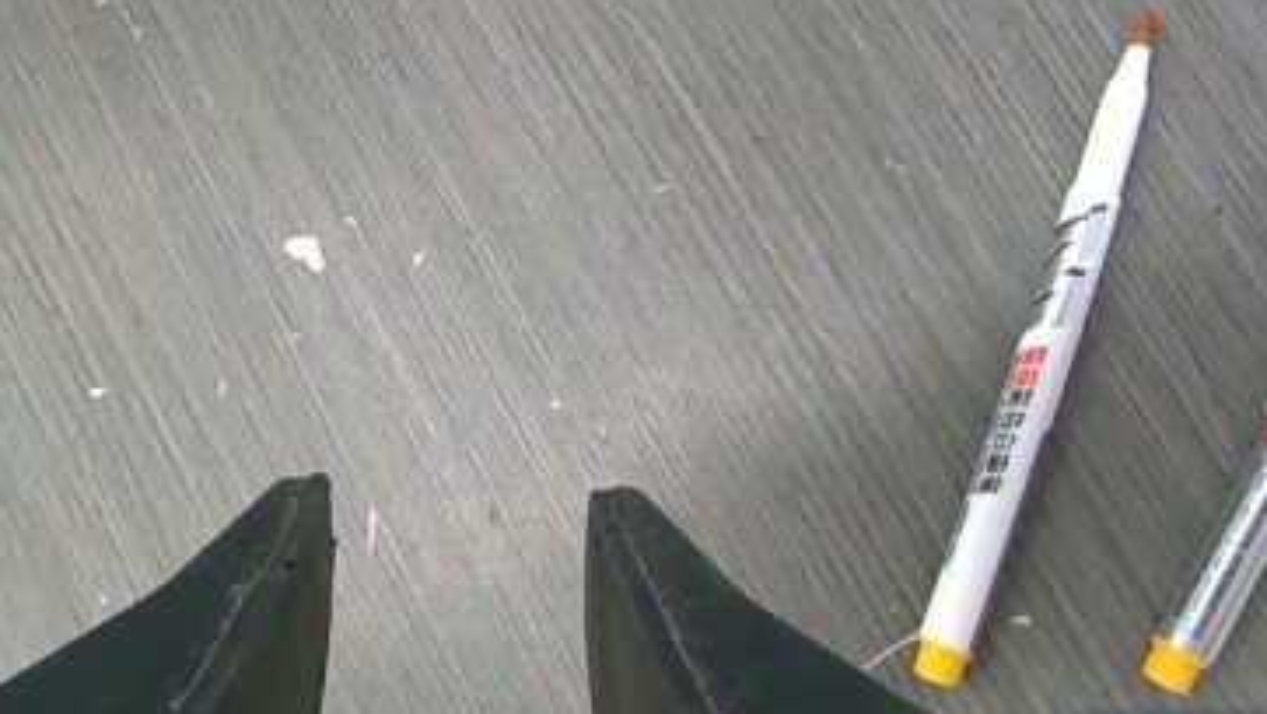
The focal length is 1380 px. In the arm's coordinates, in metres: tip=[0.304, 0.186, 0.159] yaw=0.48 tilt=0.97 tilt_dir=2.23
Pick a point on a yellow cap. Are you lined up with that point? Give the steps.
Yellow cap: at (1174, 666)
Where the gripper would land if lowered straight down: (635, 482)
Offset right in the image ≈ 0.102 m
Offset up in the image ≈ -0.033 m
Image right, in the arm's axes = (cos(yaw), sin(yaw)) = (cos(0.48), sin(0.48)) = (0.887, 0.462)
Image up, in the arm's axes = (-sin(yaw), cos(yaw)) = (-0.462, 0.887)
Move = offset right × image right + offset up × image up = 0.102 × (0.887, 0.462) + (-0.033) × (-0.462, 0.887) = (0.106, 0.018) m
Target = tip + move = (0.304, 0.186) + (0.106, 0.018) = (0.410, 0.204) m
Distance to move = √(0.106² + 0.018²) = 0.108 m
Lined up (within 0.02 m)? 0.108 ≥ 0.02, so no
